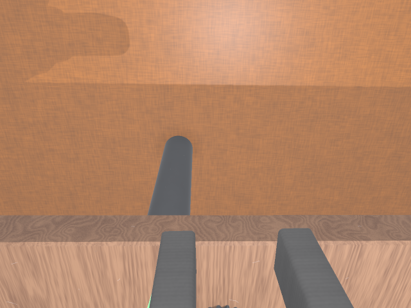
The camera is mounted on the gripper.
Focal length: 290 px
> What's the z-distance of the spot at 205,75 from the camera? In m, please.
Its depth is about 0.825 m.
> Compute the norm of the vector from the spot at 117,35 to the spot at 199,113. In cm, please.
I get 31.3 cm.
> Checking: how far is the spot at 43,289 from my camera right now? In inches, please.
Looks like 7.5 in.
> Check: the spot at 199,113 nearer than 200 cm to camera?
Yes.
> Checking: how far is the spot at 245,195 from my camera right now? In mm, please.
It's roughly 1010 mm from the lens.
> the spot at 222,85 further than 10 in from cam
Yes.
